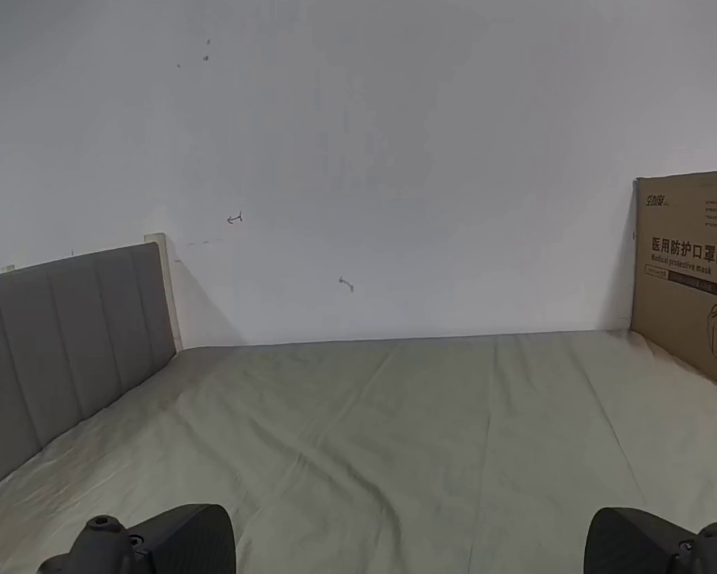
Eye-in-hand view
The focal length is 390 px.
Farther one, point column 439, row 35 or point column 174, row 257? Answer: point column 174, row 257
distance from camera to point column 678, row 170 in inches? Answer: 38.2 inches
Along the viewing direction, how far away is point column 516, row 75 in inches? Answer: 39.3 inches
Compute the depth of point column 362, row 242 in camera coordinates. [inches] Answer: 44.8 inches
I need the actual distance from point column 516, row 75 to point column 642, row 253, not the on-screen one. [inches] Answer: 26.4 inches
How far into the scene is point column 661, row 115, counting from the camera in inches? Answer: 37.2 inches
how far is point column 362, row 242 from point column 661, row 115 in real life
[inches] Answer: 42.5 inches
